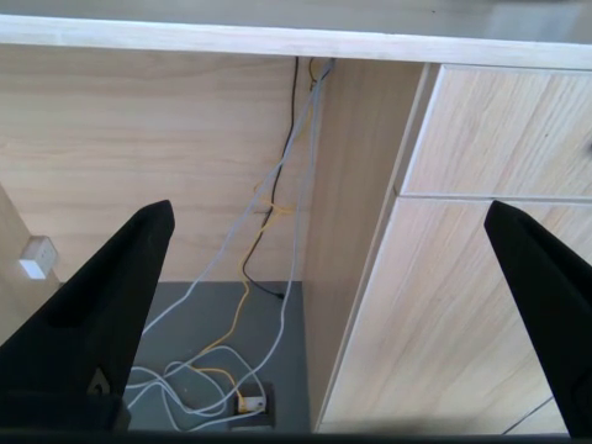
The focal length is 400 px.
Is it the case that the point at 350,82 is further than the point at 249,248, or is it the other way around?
the point at 249,248

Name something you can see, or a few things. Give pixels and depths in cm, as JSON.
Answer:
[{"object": "small white box", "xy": [36, 258], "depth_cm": 108.6}]

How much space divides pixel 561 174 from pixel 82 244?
1.178 m

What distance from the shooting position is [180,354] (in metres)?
1.137

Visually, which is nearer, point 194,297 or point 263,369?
point 263,369

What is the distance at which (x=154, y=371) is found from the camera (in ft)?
3.629

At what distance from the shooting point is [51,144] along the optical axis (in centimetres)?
92.5

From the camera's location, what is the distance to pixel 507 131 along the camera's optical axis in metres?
0.354

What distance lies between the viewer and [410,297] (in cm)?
54.6

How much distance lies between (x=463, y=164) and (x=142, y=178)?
817 millimetres

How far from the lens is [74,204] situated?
1.056m

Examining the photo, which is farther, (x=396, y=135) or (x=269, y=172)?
(x=269, y=172)

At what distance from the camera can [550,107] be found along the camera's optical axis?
0.338 meters

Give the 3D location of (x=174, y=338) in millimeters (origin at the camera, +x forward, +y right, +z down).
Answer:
(1165, -350, 339)

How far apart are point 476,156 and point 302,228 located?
774mm

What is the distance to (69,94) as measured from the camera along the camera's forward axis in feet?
2.757

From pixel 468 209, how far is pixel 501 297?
0.199 meters

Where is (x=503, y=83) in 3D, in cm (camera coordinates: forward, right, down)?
(31.9, 16.4, -10.9)
